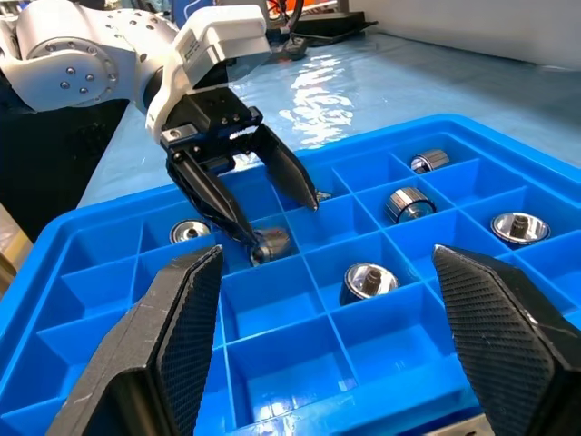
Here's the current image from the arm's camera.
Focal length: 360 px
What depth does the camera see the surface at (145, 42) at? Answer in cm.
24.2
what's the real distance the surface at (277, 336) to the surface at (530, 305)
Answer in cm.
12.4
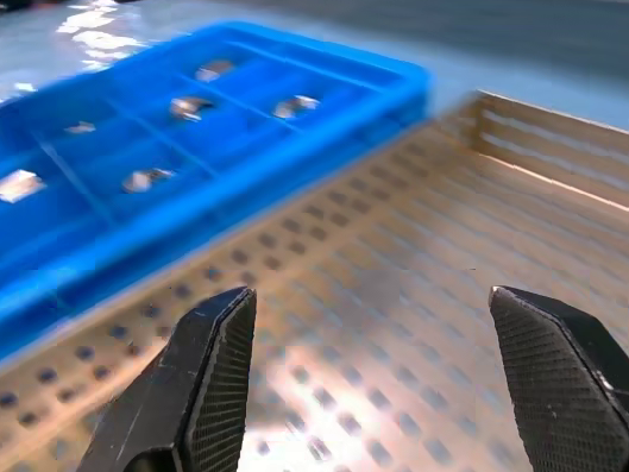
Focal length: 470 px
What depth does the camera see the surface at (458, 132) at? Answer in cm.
27.7
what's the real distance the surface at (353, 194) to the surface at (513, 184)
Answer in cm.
9.4
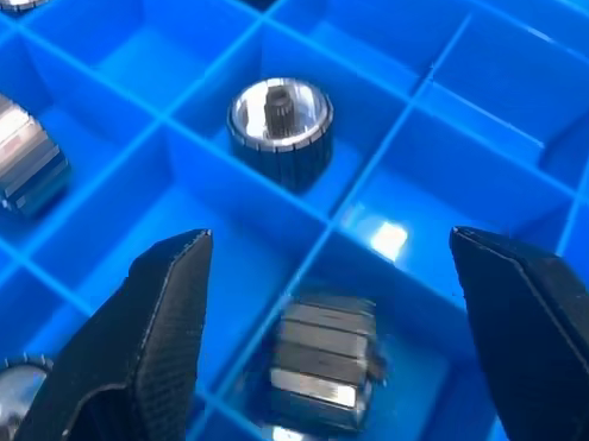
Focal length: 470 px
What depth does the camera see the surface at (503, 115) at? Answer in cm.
18.2
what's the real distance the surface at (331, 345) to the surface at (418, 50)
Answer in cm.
12.3
